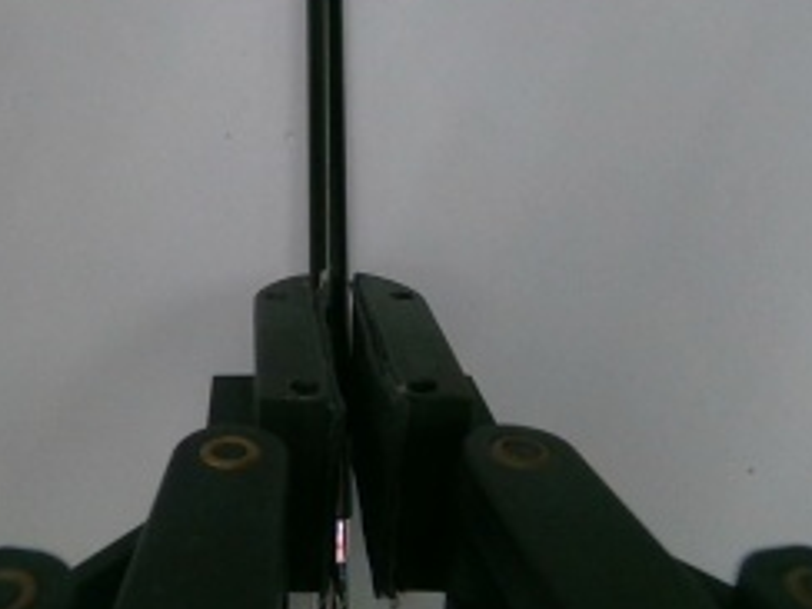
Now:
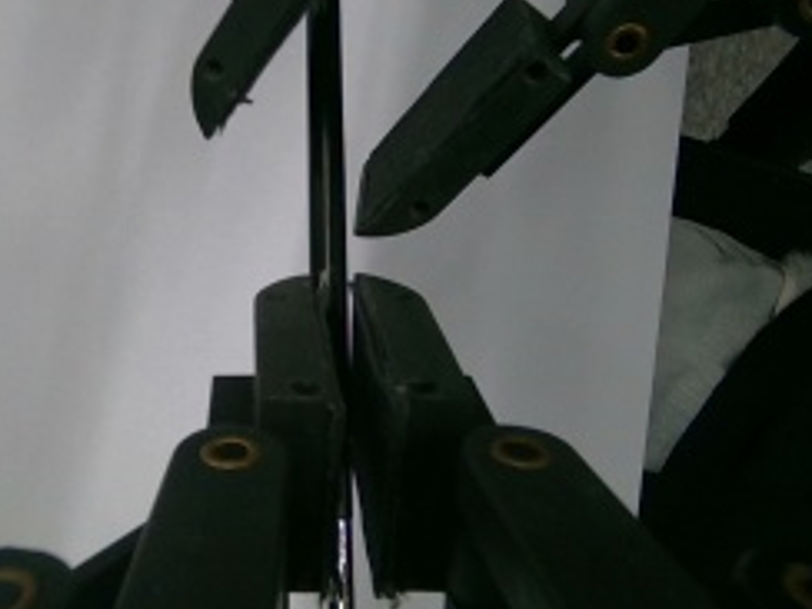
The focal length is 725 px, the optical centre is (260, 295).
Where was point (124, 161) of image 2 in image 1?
[565, 108]
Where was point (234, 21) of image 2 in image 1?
moved
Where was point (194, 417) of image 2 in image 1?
out of view
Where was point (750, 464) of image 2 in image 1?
out of view
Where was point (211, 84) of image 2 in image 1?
moved
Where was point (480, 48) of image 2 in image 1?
moved
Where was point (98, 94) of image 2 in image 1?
out of view
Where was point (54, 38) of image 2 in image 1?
out of view
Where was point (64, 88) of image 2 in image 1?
out of view
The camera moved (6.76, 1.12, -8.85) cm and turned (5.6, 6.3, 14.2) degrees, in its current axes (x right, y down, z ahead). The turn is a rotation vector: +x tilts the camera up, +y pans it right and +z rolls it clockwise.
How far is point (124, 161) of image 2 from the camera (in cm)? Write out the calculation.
In image 1: (565, 108)
Lens distortion: small
Corrected for the turn = (565, 108) rotated by (-5.6, -6.3, -14.2) degrees = (427, 131)
Parallax in x = 427 - 124 = 303 px
Pixels from centre = 427 - 260 = 167 px
Depth = (focal length * move right - pixels from centre * move ahead) / parallax = (725 * 6.76 - 167 * (-8.85)) / 303 = (4901 - (-1477.95)) / 303 = 6378.95 / 303 = 21.1 cm
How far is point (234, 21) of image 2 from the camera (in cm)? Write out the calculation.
In image 1: it moved, so can't triangulate
Depth ≈ 10.4 cm
